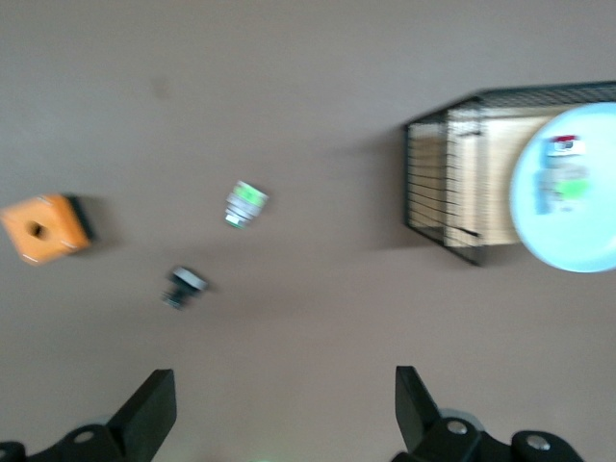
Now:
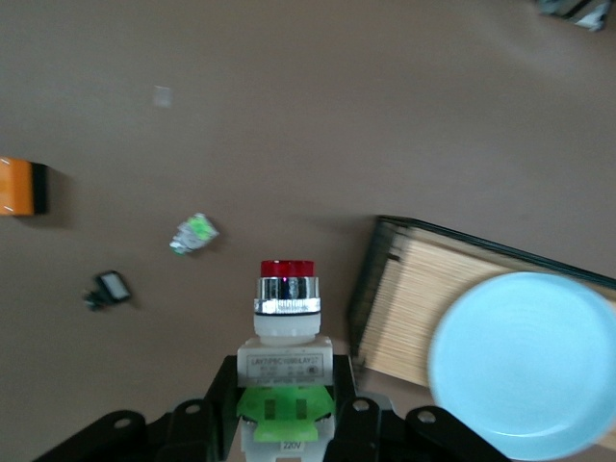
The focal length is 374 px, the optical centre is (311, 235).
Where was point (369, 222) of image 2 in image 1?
[396, 133]
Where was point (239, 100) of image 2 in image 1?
[236, 62]
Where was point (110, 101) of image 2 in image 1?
[112, 109]
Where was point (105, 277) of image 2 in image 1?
[179, 273]
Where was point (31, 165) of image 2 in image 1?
[66, 198]
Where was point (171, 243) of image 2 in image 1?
[228, 219]
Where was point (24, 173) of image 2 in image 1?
[66, 207]
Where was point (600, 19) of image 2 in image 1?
out of view
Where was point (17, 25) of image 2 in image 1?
out of view
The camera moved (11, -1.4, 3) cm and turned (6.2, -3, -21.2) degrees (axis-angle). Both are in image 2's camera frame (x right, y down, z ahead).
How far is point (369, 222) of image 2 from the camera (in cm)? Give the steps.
In image 1: (396, 133)
Lens distortion: small
Without the rotation = (396, 133) rotated by (-6.2, 3, 21.2) degrees = (439, 214)
Parallax in x = 439 − 369 = 70 px
Pixels from centre = 439 − 311 = 128 px
Depth = (focal length × move right − pixels from centre × move ahead) / parallax = (374 × 11 − 128 × 3) / 70 = (4114 − 384) / 70 = 3730 / 70 = 53.3 cm
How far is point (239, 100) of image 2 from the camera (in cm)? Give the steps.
In image 1: (236, 62)
Lens distortion: small
Without the rotation = (236, 62) rotated by (-6.2, 3, 21.2) degrees = (316, 98)
Parallax in x = 316 − 239 = 77 px
Pixels from centre = 316 − 311 = 5 px
Depth = (focal length × move right − pixels from centre × move ahead) / parallax = (374 × 11 − 5 × 3) / 77 = (4114 − 15) / 77 = 4099 / 77 = 53.2 cm
